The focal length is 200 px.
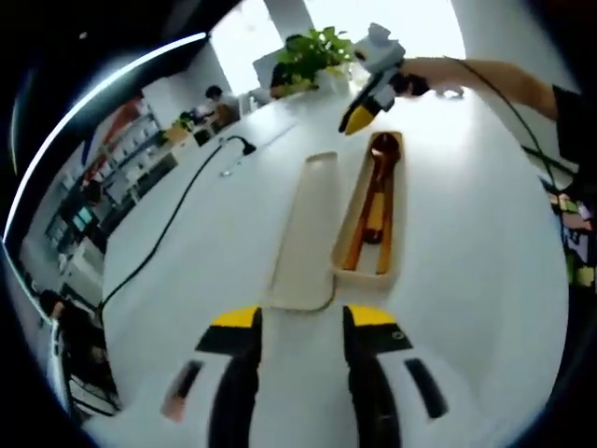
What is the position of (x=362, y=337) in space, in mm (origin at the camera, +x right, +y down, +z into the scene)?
(26, 51, 72)

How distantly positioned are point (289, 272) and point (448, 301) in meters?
0.135

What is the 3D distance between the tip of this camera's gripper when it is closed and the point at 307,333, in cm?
3.2

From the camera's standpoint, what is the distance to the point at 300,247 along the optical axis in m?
0.186

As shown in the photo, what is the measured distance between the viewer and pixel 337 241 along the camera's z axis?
0.156m

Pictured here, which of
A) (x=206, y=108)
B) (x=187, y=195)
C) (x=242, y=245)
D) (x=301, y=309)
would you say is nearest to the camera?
(x=301, y=309)

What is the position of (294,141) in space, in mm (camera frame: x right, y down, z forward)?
(-21, -173, 401)

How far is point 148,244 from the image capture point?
1.030 ft

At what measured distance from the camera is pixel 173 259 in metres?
0.244

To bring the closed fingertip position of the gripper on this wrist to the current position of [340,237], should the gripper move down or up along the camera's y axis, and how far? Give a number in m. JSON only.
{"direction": "up", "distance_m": 0.037}

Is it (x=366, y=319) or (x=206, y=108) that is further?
(x=206, y=108)

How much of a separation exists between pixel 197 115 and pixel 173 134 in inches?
20.00

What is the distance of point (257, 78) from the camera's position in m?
2.278

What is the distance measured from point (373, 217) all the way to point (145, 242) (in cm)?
45.2

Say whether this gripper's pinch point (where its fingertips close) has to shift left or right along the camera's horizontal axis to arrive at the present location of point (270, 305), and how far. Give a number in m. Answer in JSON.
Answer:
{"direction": "left", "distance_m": 0.026}

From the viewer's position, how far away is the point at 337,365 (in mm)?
103

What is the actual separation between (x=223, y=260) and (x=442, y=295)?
0.218 meters

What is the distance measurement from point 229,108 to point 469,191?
2.606 meters

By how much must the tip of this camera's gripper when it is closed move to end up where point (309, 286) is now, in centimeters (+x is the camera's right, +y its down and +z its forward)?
(0.7, 0.3, 3.0)

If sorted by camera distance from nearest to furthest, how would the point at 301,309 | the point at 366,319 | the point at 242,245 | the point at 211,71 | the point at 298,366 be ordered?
the point at 366,319 < the point at 298,366 < the point at 301,309 < the point at 242,245 < the point at 211,71

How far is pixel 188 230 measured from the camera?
28.6 cm

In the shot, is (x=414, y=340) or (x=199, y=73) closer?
(x=414, y=340)

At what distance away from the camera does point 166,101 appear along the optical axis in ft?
9.718

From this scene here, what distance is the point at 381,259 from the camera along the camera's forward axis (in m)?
0.145

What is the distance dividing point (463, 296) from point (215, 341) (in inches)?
6.32

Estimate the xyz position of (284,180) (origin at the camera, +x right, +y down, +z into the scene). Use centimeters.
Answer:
(-2.9, -6.1, 28.9)

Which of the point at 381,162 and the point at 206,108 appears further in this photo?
the point at 206,108
